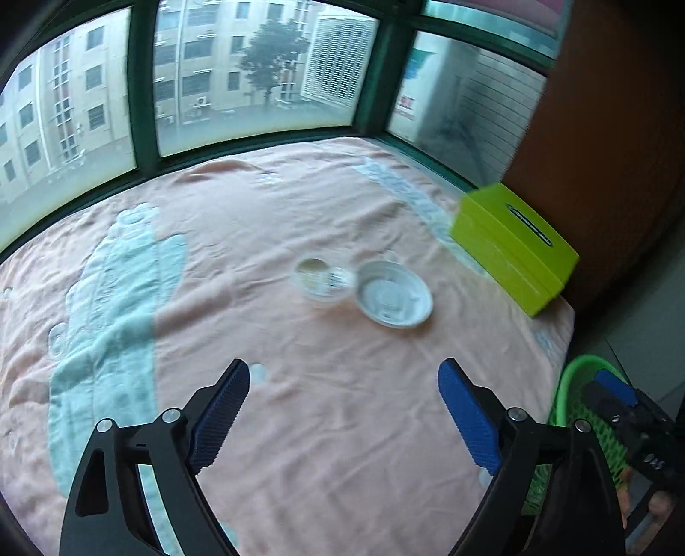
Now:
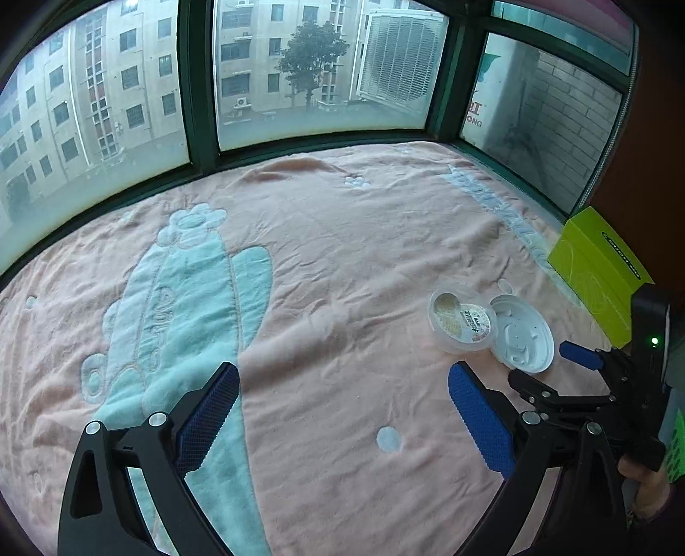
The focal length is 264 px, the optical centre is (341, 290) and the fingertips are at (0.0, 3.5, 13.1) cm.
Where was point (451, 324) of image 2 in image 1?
[310, 281]
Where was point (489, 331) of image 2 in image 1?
[347, 287]
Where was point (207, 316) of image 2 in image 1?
[138, 287]
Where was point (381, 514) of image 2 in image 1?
[249, 436]
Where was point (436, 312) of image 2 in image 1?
[298, 272]
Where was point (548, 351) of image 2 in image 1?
[424, 310]
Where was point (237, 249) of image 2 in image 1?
[164, 237]
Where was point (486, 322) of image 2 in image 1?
[348, 280]
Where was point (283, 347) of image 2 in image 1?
[185, 304]
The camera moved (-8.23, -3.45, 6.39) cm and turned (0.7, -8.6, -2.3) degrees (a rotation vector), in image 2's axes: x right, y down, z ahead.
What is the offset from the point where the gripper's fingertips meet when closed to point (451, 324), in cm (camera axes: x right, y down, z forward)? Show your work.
In image 1: (310, 281)
Lens distortion: too large to triangulate
Estimated depth ≈ 20.4 cm
Right of the camera ≈ 9.2 cm
Down from the camera ≈ 2.8 cm
Offset = (right, down, depth) - fingertips = (9.2, 2.8, 20.4) - (0.0, 3.5, 13.1) = (9.2, -0.7, 7.3) cm
Would closing now pinch that exact spot? no
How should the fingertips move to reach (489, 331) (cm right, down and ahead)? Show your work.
In image 1: (347, 287)
Lens distortion: too large to triangulate
Estimated depth ≈ 20.1 cm
Right of the camera ≈ 12.9 cm
Down from the camera ≈ 3.5 cm
Offset = (right, down, depth) - fingertips = (12.9, 3.5, 20.1) - (0.0, 3.5, 13.1) = (12.9, 0.0, 7.0) cm
Would closing now pinch that exact spot? no
